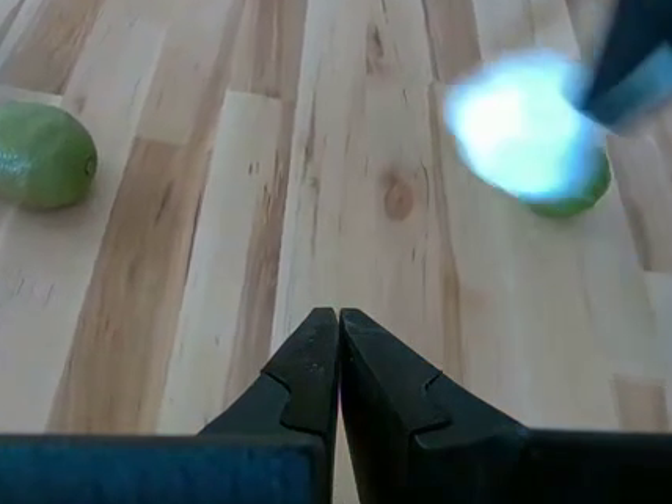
Operator: Is it the spot at pixel (313, 204) or the spot at pixel (120, 463) that's farther from the camera?
Robot: the spot at pixel (313, 204)
Operator: The spot at pixel (212, 277) or the spot at pixel (537, 252): which one is nearer the camera?
Robot: the spot at pixel (212, 277)
Operator: Does the camera see the spot at pixel (203, 308) from a shorter distance than the spot at pixel (668, 149)?
Robot: yep
Operator: camera to the spot at pixel (313, 74) distance pls
Robot: 12.9 inches
